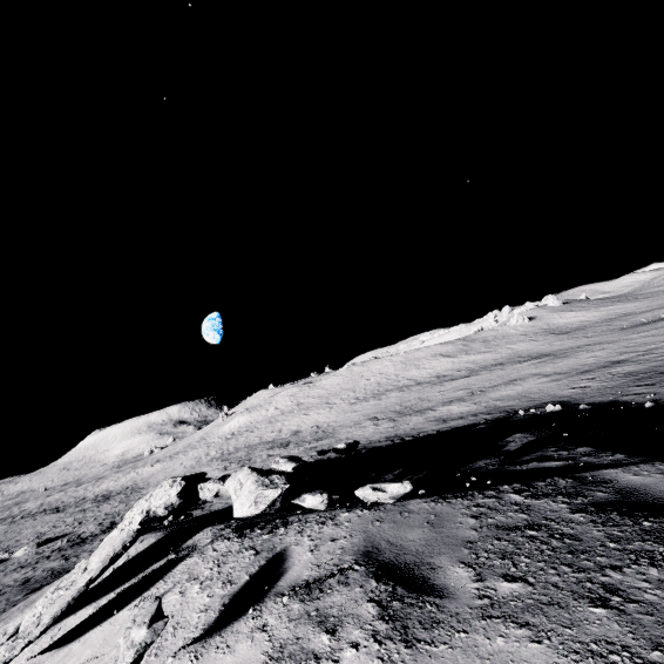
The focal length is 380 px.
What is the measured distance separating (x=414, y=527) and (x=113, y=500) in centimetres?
5668

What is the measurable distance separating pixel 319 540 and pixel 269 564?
2.18ft

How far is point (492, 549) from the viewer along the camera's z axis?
3.39 meters

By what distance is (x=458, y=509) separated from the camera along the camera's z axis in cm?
431

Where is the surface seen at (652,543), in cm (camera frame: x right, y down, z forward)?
(266, 177, 304)

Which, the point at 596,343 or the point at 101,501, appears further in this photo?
the point at 101,501

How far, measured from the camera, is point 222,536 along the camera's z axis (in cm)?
607

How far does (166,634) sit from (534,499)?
4.30m

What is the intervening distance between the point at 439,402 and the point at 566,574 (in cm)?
3919

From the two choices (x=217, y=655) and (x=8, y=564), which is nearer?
(x=217, y=655)

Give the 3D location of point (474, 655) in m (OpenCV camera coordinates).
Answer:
(0.91, 2.08, 2.33)

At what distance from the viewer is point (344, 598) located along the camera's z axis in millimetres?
3189

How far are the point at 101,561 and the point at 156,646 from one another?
2.84m

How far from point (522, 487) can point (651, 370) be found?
1179 inches

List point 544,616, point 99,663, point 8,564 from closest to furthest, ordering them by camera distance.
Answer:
point 544,616 → point 99,663 → point 8,564

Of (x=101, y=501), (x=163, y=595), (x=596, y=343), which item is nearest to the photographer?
(x=163, y=595)

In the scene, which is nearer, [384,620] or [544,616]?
[544,616]

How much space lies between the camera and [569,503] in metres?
3.95

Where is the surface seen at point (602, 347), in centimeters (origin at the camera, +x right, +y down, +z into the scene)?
(2995, 197, 4151)

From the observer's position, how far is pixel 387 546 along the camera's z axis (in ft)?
12.5

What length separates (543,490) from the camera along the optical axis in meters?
4.37

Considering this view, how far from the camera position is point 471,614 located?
2.67m

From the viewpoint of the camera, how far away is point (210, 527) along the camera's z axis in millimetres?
6860
